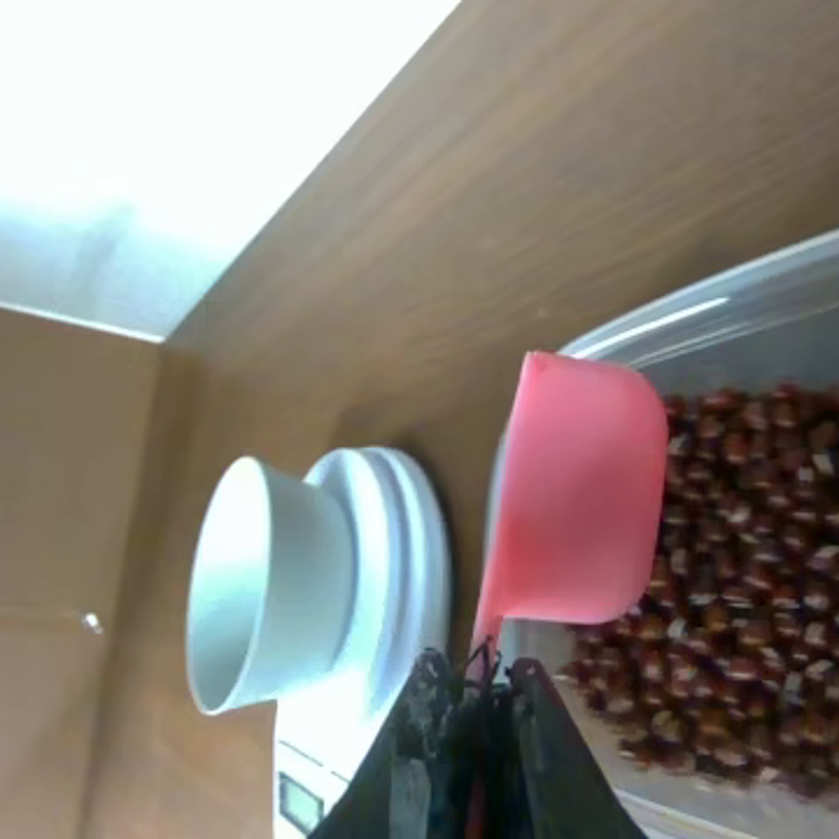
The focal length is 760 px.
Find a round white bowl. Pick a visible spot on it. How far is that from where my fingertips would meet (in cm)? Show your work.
Where the fingertips would meet: pixel (493, 696), depth: about 9.5 cm
Round white bowl: pixel (276, 558), depth: about 31.9 cm
Ahead = object depth - fingertip depth = 31.9 - 9.5 = 22.4 cm
Right of the fingertips: about -9.2 cm
Down from the fingertips: about 2.4 cm
Straight-line distance = sqrt(ahead^2 + right^2 + down^2) = sqrt(22.4^2 + (-9.2)^2 + 2.4^2) = 24.3 cm
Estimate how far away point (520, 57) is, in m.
0.40
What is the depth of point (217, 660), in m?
0.38
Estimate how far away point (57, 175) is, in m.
0.72
